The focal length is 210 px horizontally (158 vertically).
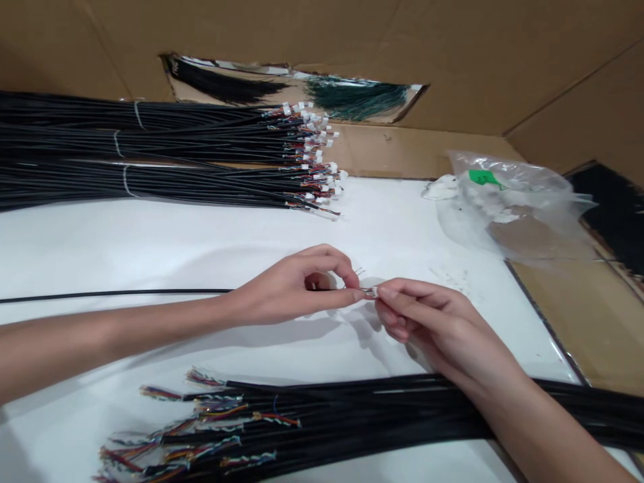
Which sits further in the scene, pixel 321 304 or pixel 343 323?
pixel 343 323

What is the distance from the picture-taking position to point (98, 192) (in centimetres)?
18.7

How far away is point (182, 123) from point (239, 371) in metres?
0.403

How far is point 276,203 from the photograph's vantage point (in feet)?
0.870

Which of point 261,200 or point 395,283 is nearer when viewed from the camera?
point 395,283

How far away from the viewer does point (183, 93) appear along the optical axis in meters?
0.329

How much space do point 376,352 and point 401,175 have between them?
12.92 inches

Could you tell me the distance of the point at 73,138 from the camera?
0.207m

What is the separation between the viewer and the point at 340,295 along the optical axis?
176mm

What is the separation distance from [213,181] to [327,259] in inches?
7.00

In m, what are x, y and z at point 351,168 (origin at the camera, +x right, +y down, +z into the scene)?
(0.044, -0.154, 0.357)

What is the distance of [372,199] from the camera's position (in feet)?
1.112

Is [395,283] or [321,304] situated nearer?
[321,304]

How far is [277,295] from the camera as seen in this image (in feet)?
0.537

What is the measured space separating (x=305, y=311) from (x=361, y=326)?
0.097 meters

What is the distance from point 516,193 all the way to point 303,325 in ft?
1.371

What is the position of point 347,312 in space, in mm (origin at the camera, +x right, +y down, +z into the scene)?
(25, 100, 236)

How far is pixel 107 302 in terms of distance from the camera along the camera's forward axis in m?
0.159

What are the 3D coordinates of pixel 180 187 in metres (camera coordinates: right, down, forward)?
(-0.163, -0.084, 0.217)

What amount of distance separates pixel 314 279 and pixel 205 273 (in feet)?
0.379

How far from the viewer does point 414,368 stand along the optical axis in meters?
0.230

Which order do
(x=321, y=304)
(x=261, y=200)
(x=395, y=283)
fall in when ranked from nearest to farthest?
1. (x=321, y=304)
2. (x=395, y=283)
3. (x=261, y=200)

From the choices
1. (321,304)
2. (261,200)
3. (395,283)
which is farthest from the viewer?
(261,200)
